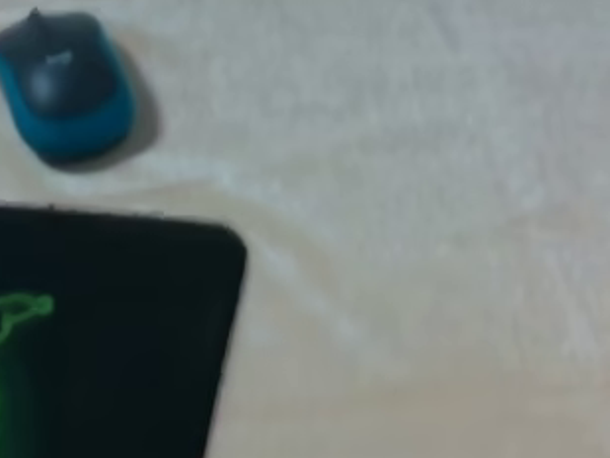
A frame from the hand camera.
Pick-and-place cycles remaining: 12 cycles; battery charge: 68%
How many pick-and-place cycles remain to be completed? 12 cycles
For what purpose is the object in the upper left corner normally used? Controlling a computer cursor
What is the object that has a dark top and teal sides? A computer mouse
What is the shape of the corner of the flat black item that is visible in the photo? Rounded
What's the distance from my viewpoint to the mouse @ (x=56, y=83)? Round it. Roughly 50 cm.
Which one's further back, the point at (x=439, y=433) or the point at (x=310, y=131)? The point at (x=310, y=131).
